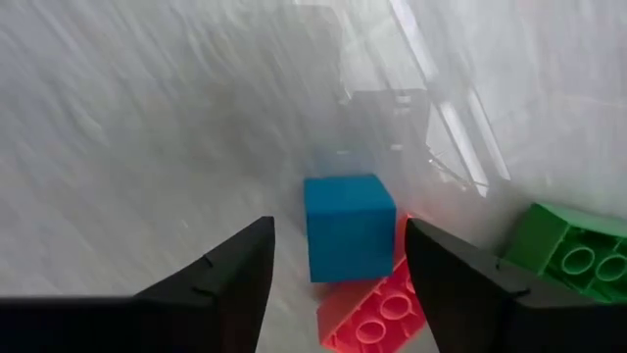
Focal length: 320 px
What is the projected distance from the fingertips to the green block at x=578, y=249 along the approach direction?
1.2 centimetres
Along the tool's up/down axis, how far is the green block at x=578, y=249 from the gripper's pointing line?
down by 1.5 centimetres
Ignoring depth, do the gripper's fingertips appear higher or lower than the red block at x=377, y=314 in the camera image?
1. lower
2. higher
2
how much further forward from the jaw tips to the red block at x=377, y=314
1.0 centimetres
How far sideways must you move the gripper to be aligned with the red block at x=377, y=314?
right by 1.7 centimetres
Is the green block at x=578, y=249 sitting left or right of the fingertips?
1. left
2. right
2
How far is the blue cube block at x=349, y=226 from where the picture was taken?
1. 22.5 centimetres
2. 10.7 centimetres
2
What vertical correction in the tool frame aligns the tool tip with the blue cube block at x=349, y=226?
up by 0.3 centimetres
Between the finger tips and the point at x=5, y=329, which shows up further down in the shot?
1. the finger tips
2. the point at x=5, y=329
2
